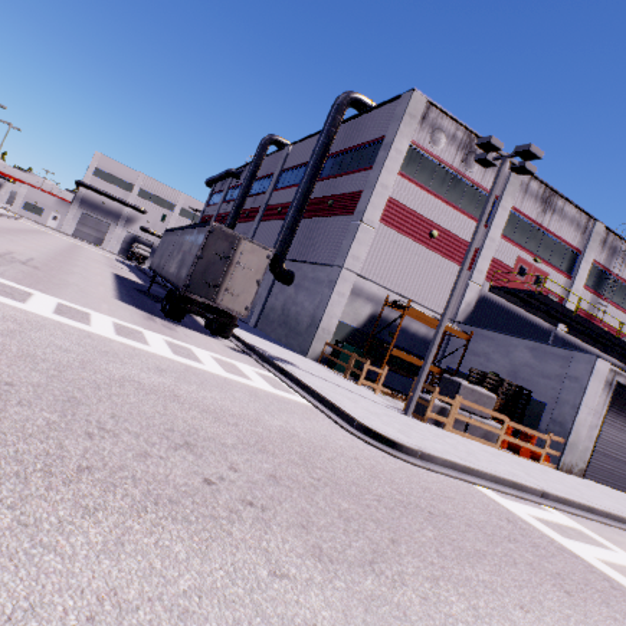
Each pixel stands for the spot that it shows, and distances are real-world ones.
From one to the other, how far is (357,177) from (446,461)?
18.4m

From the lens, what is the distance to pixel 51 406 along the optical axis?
4.92 meters

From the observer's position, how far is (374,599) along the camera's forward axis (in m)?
4.14

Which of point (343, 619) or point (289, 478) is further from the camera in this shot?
point (289, 478)

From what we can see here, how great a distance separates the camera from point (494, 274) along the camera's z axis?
91.9 ft

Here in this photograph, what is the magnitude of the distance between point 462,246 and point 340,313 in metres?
8.63

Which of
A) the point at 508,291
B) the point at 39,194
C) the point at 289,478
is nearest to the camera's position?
the point at 289,478

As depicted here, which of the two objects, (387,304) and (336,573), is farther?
(387,304)

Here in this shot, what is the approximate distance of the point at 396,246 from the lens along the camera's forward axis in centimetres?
2481

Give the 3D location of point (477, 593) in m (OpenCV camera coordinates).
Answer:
(1.67, 2.87, 5.21)

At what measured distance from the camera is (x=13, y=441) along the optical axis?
3.89 metres

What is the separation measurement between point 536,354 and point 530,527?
14808 millimetres

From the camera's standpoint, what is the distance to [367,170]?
25.1 meters

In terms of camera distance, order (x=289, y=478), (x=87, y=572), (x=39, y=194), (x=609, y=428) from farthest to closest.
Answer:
(x=39, y=194), (x=609, y=428), (x=289, y=478), (x=87, y=572)

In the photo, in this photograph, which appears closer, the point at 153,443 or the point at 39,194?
the point at 153,443

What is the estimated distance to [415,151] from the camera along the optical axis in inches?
966

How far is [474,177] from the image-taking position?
26.4m

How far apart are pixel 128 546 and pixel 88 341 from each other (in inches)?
239

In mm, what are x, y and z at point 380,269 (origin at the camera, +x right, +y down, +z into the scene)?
(3493, -2386, 24603)

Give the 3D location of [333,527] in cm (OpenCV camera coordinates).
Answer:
(19, 227, 519)

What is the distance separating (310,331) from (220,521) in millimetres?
19567

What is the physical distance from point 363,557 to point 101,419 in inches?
124

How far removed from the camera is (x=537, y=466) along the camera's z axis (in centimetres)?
1806
